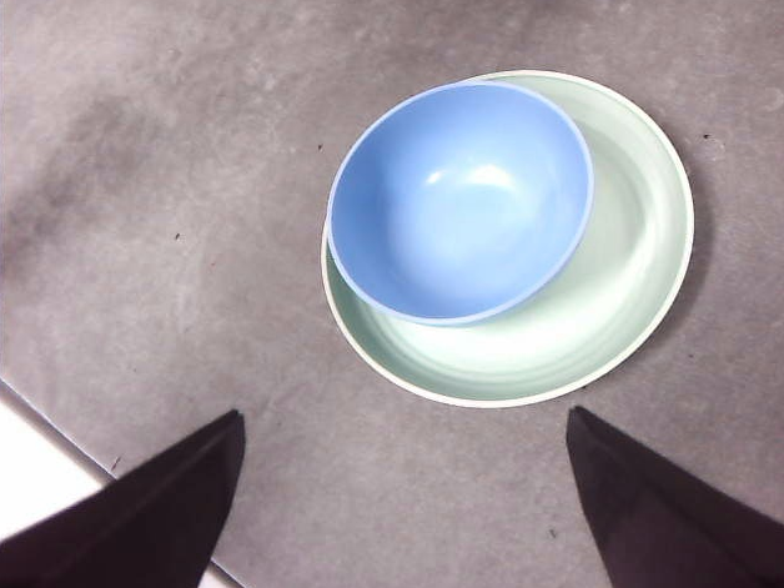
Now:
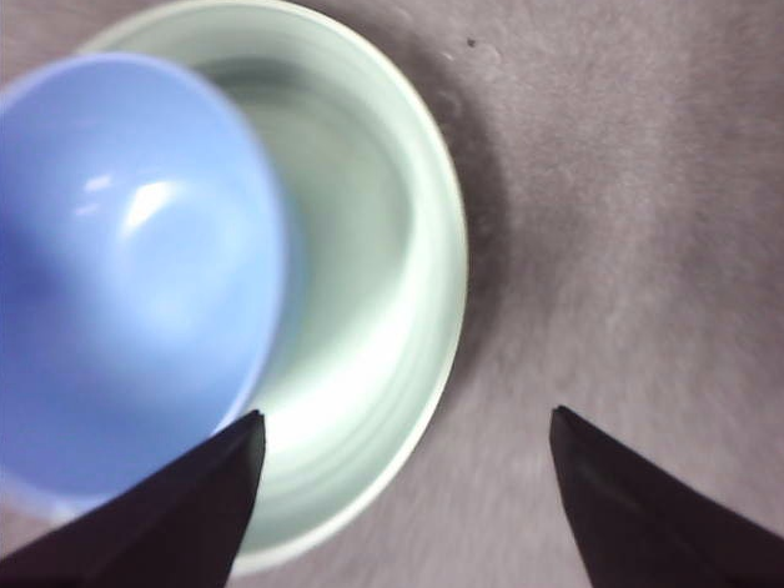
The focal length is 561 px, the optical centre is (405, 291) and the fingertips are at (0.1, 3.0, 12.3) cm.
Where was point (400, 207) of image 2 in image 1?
[634, 222]
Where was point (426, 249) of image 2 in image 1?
[650, 250]
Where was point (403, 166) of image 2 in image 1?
[645, 195]
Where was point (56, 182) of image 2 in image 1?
[417, 152]
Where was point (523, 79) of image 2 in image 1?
[738, 164]
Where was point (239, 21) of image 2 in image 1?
[552, 88]
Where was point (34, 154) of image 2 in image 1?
[419, 129]
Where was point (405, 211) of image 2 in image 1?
[638, 224]
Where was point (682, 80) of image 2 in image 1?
out of view
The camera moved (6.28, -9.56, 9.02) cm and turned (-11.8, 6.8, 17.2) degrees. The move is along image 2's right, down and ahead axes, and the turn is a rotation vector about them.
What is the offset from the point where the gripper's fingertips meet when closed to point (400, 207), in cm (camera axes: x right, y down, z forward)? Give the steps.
Same point in image 1: (634, 222)
Lens distortion: small
With the camera's turn undone = (634, 222) rotated by (11.8, -6.8, -17.2) degrees = (523, 49)
Shift in y = 49 - 207 = -158 px
Pixels from centre = 49 - 291 = -242 px
Depth = (focal length × move down - pixels from centre × move ahead) / shift = (561 × (-9.56) - (-242) × 9.02) / (-158) = (-5363.16 - (-2182.84)) / (-158) = -3180.32 / (-158) = 20.1 cm
Right of the camera = (x - centre x) × depth / focal length = (400 - 405) × 20.1 / 561 = -0.2 cm
Down from the camera = (y - centre y) × depth / focal length = (207 - 291) × 20.1 / 561 = -3.0 cm
Offset = (right, down, depth) - fingertips = (-0.2, -3.0, 20.1) - (0.1, 3.0, 12.3) = (-0.3, -6.0, 7.8) cm
Would the fingertips close on that exact spot? no
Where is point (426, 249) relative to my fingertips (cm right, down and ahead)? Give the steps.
Same point in image 1: (650, 250)
Lens distortion: small
With the camera's turn undone = (650, 250) rotated by (11.8, -6.8, -17.2) degrees = (545, 74)
Shift in y = 74 - 249 = -175 px
Pixels from centre = 74 - 291 = -217 px
Depth = (focal length × move down - pixels from centre × move ahead) / shift = (561 × (-9.56) - (-217) × 9.02) / (-175) = (-5363.16 - (-1957.34)) / (-175) = -3405.82 / (-175) = 19.5 cm
Right of the camera = (x - centre x) × depth / focal length = (426 - 405) × 19.5 / 561 = 0.7 cm
Down from the camera = (y - centre y) × depth / focal length = (249 - 291) × 19.5 / 561 = -1.5 cm
Offset = (right, down, depth) - fingertips = (0.7, -1.5, 19.5) - (0.1, 3.0, 12.3) = (0.6, -4.5, 7.2) cm
Would the fingertips close on that exact spot? no
